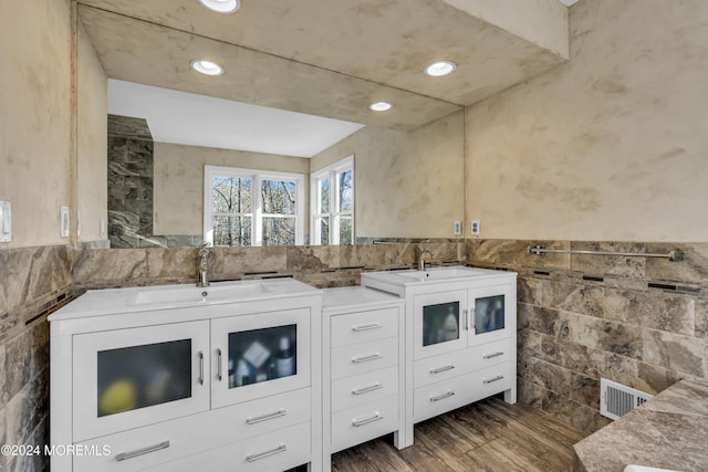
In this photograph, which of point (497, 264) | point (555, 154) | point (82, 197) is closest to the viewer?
point (82, 197)

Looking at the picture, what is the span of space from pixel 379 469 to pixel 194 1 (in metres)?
2.38

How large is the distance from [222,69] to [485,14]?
142cm

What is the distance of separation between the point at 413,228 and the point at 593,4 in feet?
5.57

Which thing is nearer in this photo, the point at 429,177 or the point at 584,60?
the point at 584,60

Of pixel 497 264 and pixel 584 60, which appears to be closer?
pixel 584 60

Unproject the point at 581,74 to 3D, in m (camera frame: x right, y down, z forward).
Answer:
(1.35, -0.96, 1.91)

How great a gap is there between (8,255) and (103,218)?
27.7 inches

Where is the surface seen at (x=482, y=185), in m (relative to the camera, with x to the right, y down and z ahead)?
(1.02, -0.40, 2.54)

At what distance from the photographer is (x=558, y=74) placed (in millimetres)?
2031

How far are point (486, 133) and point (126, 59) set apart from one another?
236 centimetres

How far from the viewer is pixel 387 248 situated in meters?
2.35

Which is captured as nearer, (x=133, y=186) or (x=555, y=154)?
(x=133, y=186)

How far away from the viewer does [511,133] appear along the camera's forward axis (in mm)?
2324

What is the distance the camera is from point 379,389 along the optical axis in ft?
5.57

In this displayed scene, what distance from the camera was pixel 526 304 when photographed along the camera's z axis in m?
2.24

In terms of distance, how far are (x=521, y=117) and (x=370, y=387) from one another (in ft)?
6.68

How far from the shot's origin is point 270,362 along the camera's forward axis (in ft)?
4.64

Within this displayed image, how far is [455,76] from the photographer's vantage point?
2150 millimetres

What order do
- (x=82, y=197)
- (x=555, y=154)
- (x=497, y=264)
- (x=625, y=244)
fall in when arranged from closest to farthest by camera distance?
(x=82, y=197) → (x=625, y=244) → (x=555, y=154) → (x=497, y=264)

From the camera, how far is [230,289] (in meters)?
1.68

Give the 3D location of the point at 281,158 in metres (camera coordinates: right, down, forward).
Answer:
(-0.43, -0.46, 1.90)

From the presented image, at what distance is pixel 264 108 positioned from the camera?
1.97 meters
